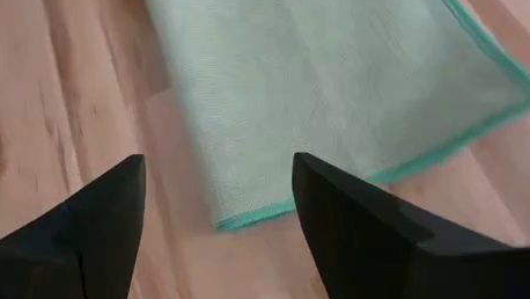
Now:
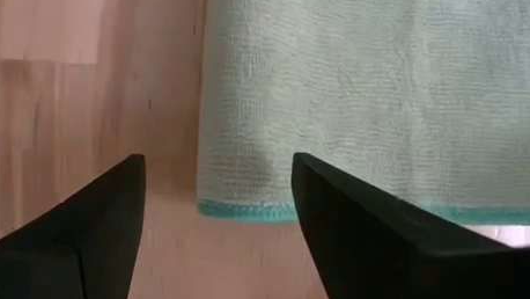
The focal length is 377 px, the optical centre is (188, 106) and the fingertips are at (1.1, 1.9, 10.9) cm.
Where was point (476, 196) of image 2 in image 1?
[401, 155]
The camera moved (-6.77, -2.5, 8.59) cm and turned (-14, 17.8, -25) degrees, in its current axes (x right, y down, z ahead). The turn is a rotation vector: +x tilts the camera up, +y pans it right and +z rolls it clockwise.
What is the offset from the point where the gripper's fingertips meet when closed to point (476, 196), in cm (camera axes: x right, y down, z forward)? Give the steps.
Same point in image 1: (401, 155)
Lens distortion: small
Without the rotation = (401, 155) rotated by (14, -17.8, 25) degrees = (250, 116)
Parallax in x = 250 - 476 = -226 px
Pixels from centre = 250 - 188 = 62 px
Depth = (focal length · move right - pixels from centre · move ahead) / parallax = (377 · (-6.77) - 62 · 8.59) / (-226) = (-2552.29 - 532.58) / (-226) = -3084.87 / (-226) = 13.6 cm
Right of the camera = (x - centre x) · depth / focal length = (476 - 188) · 13.6 / 377 = 10.4 cm
Down from the camera = (y - centre y) · depth / focal length = (196 - 106) · 13.6 / 377 = 3.2 cm
Offset = (right, down, depth) - fingertips = (10.4, 3.2, 13.6) - (1.1, 1.9, 10.9) = (9.3, 1.3, 2.7) cm
Would closing now pinch that exact spot? no
